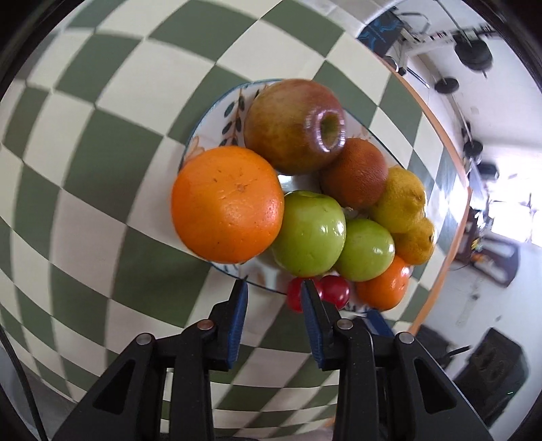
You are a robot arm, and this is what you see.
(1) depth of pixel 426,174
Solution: around 0.234 m
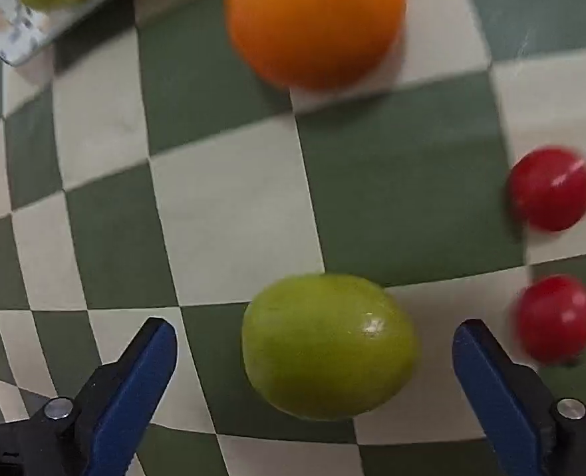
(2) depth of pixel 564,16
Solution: around 0.117 m
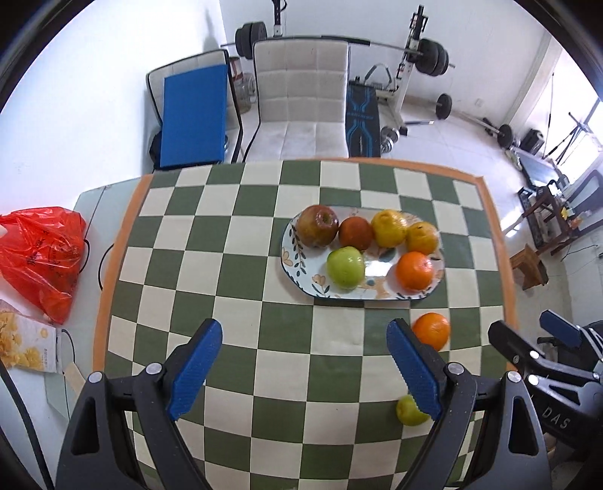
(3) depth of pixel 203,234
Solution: around 0.396 m
